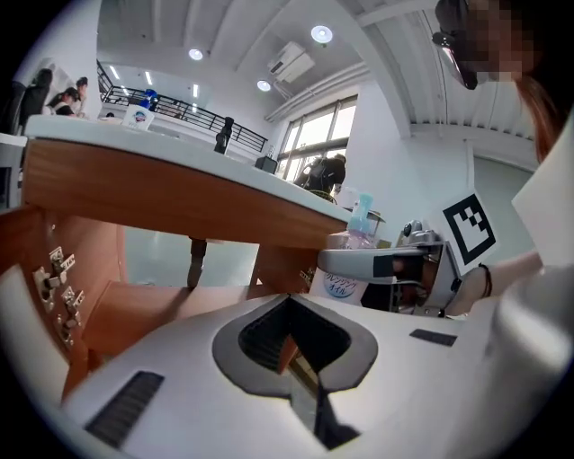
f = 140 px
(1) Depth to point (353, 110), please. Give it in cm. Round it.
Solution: 284
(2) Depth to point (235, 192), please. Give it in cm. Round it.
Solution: 15
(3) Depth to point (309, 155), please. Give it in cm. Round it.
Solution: 392
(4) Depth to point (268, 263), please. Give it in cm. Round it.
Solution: 56
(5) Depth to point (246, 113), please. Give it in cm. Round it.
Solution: 490
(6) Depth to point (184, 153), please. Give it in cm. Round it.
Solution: 11
